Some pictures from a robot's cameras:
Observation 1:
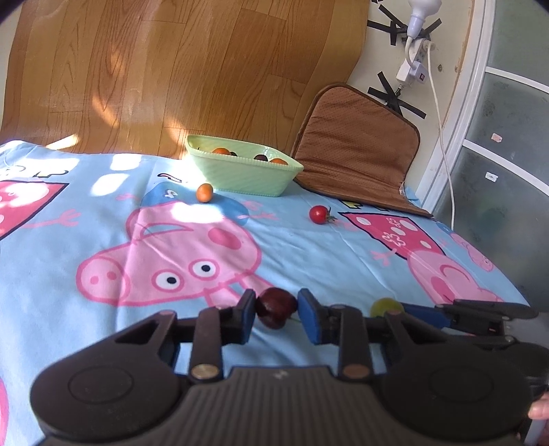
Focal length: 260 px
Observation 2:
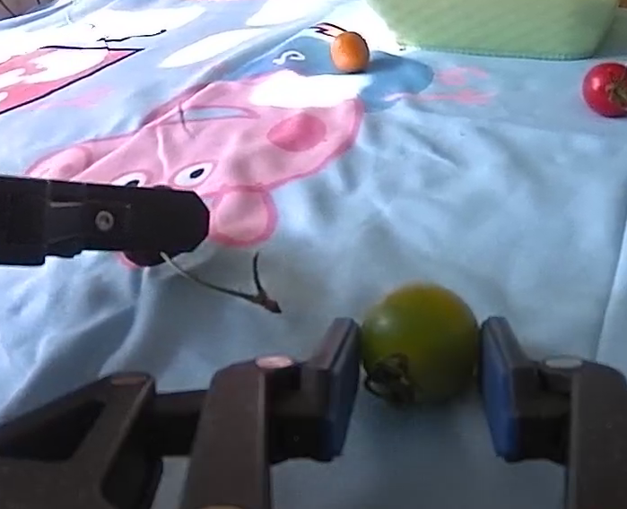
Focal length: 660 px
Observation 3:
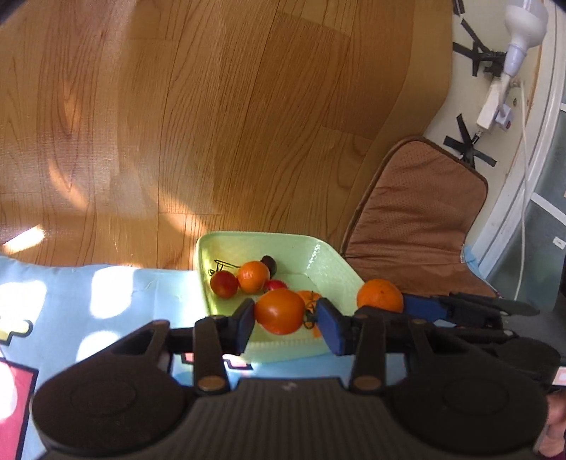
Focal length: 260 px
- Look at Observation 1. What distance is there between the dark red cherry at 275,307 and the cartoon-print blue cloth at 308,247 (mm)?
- ~139 millimetres
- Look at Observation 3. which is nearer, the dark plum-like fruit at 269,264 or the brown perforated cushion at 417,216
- The dark plum-like fruit is closest.
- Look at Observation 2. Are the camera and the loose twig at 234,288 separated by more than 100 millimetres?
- Yes.
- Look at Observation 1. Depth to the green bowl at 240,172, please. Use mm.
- I'd say 333 millimetres.
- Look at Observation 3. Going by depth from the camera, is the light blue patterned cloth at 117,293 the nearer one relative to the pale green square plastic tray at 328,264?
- Yes.
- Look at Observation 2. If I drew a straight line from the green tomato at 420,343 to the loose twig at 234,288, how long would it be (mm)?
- I'd say 89 millimetres.
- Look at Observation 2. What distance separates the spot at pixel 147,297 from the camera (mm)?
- It's about 217 millimetres away.
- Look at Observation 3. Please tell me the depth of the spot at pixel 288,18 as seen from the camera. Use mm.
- Close to 202 millimetres.
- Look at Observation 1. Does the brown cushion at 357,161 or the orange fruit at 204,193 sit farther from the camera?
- The brown cushion is further away.
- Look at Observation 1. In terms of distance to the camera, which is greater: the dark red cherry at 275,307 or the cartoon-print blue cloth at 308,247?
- The cartoon-print blue cloth.
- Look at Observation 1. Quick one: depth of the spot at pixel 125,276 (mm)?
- The camera is 162 millimetres from the spot at pixel 125,276.
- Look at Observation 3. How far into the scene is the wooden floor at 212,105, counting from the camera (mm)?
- Somewhere near 245 millimetres.
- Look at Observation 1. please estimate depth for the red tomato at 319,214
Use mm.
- The red tomato at 319,214 sits about 327 millimetres away.
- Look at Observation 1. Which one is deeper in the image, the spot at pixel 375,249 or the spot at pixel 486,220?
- The spot at pixel 486,220, I'd say.
